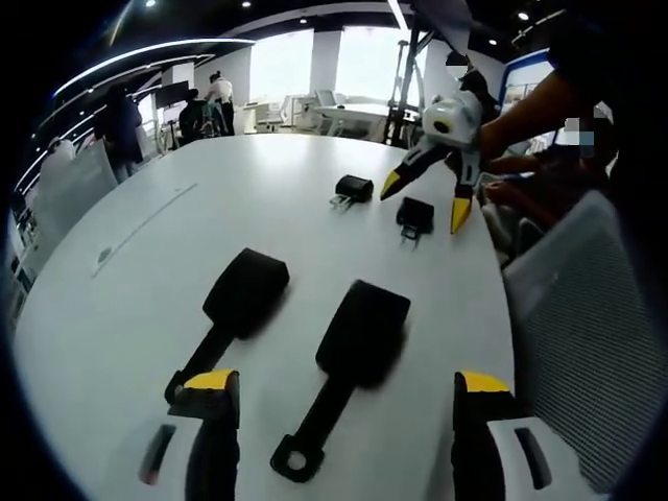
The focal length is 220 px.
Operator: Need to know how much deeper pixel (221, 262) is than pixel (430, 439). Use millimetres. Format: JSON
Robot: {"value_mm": 104}
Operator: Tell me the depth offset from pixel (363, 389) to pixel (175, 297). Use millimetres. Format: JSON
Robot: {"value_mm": 36}
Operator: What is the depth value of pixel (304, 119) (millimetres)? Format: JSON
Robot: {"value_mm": 3097}
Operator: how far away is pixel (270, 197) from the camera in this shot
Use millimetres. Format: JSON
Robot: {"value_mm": 317}
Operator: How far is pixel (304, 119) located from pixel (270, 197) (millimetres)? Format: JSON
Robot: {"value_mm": 3711}
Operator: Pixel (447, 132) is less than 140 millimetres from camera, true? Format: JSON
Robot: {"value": false}
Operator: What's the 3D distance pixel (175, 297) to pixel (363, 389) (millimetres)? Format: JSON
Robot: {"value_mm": 200}
